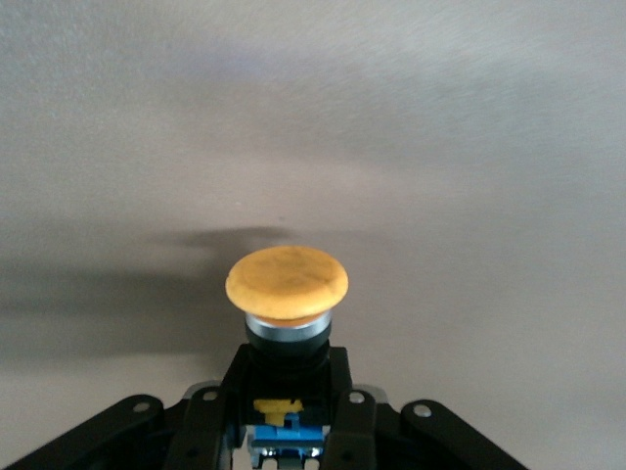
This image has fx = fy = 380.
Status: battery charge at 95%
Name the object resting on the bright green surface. The surface is grey, not green.
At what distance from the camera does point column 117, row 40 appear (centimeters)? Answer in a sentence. The estimated depth of point column 117, row 40 from the camera is 11.6 centimeters.
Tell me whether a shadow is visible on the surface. Yes, there is a shadow.
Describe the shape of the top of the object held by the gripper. It is round and slightly domed, like a mushroom cap.
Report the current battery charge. The battery charge is at 95%.
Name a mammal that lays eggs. The platypus is a mammal that lays eggs.
